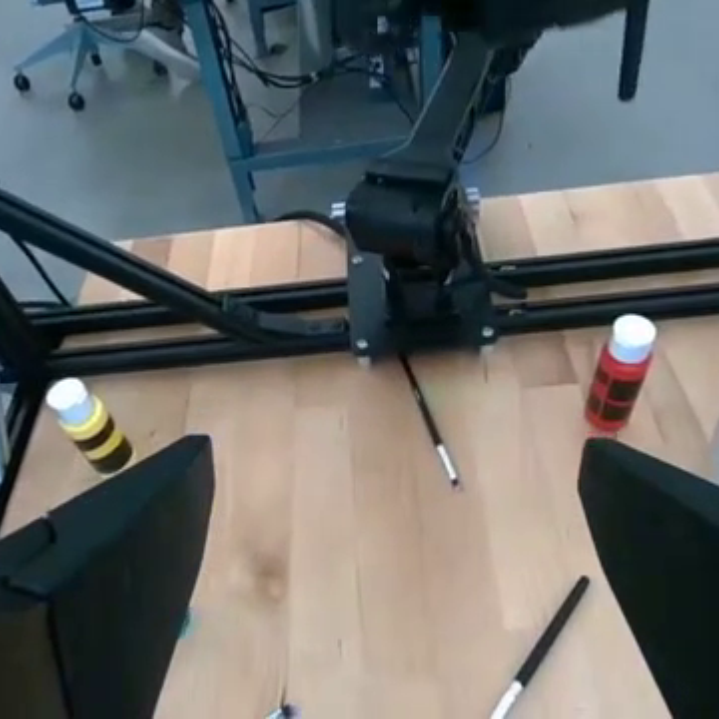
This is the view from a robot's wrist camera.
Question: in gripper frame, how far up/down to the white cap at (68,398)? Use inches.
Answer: For the arm to point straight at the white cap at (68,398), its up/down shift in the end effector's frame is 5.3 inches down.

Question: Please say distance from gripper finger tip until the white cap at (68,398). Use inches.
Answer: The white cap at (68,398) is located 16.0 inches from the end effector's fingertips.

